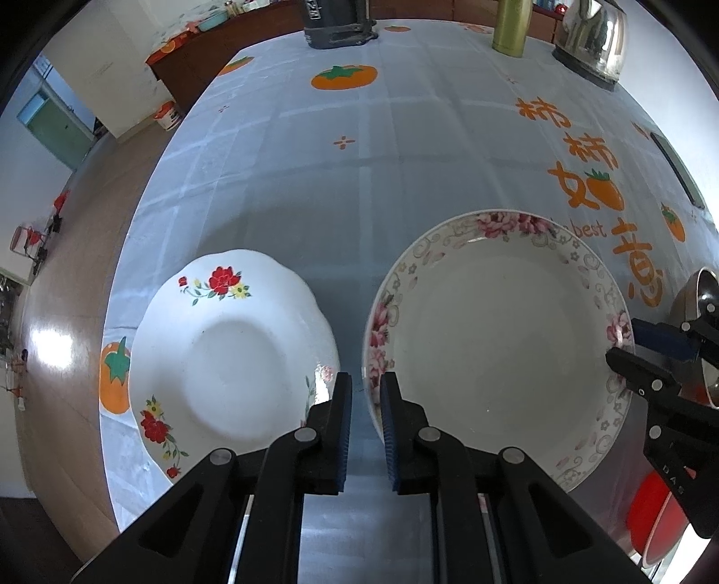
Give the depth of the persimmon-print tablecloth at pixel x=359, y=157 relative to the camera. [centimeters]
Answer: approximately 22 centimeters
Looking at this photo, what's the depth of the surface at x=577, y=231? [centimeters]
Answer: approximately 17 centimeters
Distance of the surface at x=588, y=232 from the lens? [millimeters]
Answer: approximately 172 millimeters
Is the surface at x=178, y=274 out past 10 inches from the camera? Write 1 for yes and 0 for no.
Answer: 0
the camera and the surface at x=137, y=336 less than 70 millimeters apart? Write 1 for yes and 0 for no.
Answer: 0
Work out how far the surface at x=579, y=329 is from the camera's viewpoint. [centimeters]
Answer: approximately 14 centimeters
